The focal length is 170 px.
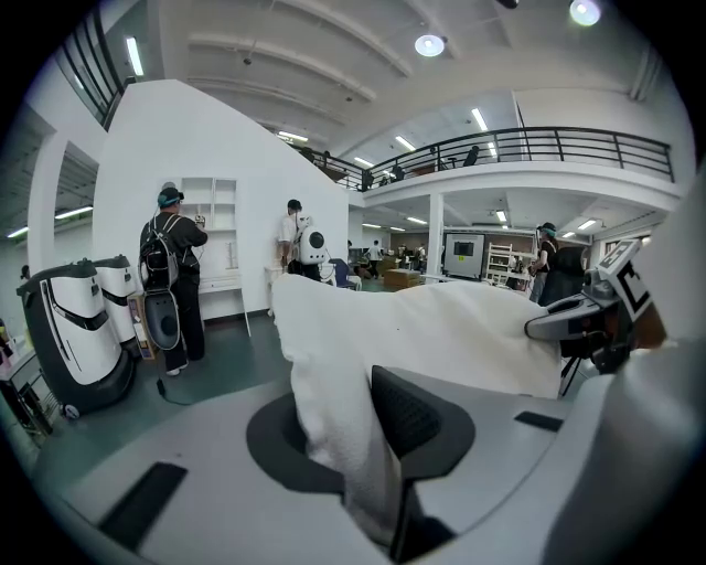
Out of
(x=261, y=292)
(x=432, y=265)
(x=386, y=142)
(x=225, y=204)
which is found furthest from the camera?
(x=386, y=142)

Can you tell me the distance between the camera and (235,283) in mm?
1563

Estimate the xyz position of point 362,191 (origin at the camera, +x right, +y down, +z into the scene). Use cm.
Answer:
(22.0, -295.2, 489.6)

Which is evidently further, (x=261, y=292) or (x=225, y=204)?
(x=261, y=292)

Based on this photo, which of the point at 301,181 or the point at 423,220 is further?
the point at 423,220

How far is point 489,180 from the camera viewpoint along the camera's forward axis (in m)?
2.31

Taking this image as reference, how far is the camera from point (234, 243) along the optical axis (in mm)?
1890

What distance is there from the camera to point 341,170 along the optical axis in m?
4.49

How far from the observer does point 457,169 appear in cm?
261.4

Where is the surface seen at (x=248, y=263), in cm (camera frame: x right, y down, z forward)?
(-146.8, -28.8, 205.8)

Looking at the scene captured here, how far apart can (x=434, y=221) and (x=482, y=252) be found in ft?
7.46

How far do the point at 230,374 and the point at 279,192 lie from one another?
2344 mm

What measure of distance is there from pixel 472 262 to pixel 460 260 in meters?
0.13

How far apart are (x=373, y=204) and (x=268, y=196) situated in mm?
3260

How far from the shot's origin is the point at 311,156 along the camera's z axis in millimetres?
3897

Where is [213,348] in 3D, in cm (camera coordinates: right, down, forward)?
(-151.7, 68.7, 139.8)

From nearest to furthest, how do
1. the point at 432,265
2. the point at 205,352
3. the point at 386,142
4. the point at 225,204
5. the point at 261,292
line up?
the point at 205,352, the point at 225,204, the point at 261,292, the point at 432,265, the point at 386,142

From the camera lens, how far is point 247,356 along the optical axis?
1379mm

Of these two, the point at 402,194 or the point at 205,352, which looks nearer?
the point at 205,352

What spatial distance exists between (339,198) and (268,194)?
1.25m

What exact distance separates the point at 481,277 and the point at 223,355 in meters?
2.67

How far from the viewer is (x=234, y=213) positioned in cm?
180.7

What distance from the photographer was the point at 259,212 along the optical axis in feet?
6.61
